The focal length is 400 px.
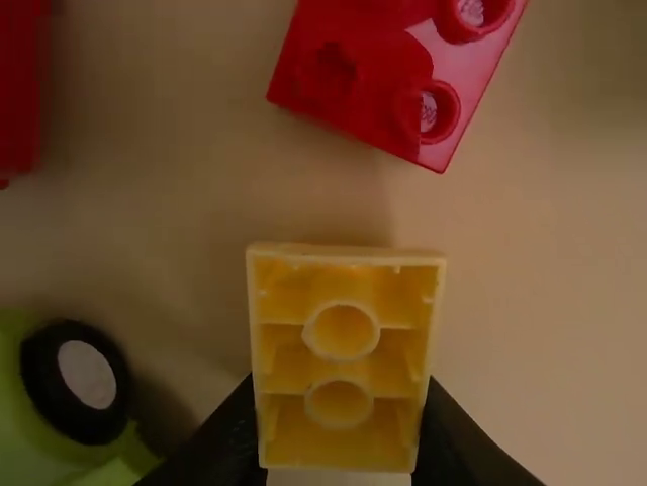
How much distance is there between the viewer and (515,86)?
80mm

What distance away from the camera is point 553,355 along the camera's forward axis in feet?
0.33

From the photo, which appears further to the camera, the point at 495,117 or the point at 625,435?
the point at 625,435

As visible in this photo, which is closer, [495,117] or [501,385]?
[495,117]

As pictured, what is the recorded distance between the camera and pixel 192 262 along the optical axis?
9.2cm

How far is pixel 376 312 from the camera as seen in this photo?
0.07 meters

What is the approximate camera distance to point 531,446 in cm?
11.2

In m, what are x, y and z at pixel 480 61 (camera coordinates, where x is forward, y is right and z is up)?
(0.061, 0.023, 0.029)

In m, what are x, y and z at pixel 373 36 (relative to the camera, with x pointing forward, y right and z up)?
(0.060, 0.006, 0.032)

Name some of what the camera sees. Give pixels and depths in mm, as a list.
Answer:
- red block [394, 77]: 62 mm
- yellow block [345, 368]: 77 mm

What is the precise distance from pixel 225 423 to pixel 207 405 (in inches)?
1.78

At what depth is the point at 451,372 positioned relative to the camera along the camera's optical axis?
0.338 ft

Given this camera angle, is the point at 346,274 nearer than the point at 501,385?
Yes

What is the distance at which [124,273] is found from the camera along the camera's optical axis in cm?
9.3

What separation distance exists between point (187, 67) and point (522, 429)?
12.4 centimetres

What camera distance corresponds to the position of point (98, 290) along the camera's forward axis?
9.4cm

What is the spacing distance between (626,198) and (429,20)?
64mm

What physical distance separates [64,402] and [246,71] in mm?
71
